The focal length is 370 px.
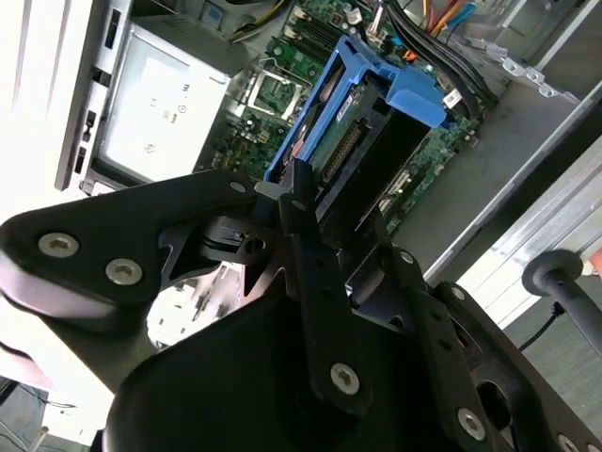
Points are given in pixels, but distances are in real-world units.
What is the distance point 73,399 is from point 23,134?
311mm

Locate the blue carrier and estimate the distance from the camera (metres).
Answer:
(376, 89), 0.127 metres

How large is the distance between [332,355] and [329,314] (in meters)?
0.010

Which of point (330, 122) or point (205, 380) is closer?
point (205, 380)

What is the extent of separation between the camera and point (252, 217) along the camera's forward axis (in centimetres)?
11.3

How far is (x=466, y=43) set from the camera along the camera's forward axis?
1.106 feet

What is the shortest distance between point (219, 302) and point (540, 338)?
6.076ft

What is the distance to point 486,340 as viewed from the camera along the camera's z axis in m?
0.102

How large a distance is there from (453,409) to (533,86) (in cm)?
30.2

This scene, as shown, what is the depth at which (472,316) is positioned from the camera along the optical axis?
0.355ft

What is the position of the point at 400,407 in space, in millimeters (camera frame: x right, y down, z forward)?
(19, 36, 72)

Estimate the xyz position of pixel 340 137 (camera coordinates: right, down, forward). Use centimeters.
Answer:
(1.5, -3.1, 13.4)

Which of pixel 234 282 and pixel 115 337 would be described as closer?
pixel 115 337

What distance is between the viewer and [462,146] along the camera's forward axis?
0.433m

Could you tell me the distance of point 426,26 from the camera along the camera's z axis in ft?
1.072

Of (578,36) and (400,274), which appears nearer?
(400,274)

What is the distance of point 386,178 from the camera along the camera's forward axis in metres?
0.130

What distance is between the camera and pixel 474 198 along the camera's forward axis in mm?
352
